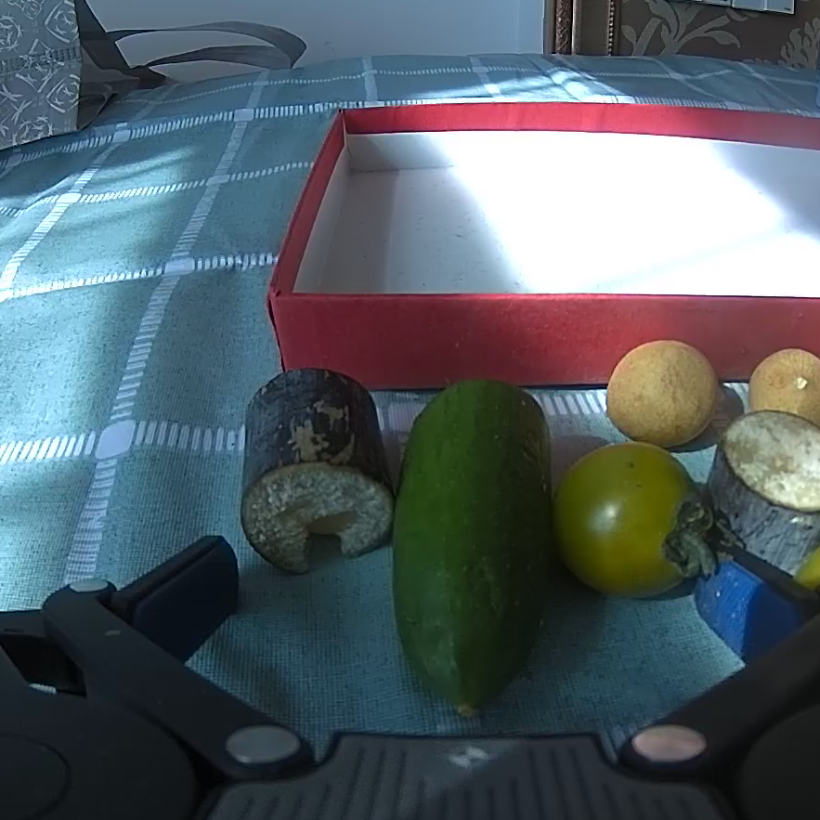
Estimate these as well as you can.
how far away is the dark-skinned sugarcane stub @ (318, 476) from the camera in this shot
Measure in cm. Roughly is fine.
Depth: 14 centimeters.

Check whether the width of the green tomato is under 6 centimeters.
yes

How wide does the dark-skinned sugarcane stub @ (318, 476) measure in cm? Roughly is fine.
I'd say 3 centimeters.

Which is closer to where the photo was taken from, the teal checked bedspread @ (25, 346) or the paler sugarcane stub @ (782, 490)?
The paler sugarcane stub is closest.

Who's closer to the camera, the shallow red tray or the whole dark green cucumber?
The whole dark green cucumber is closest.

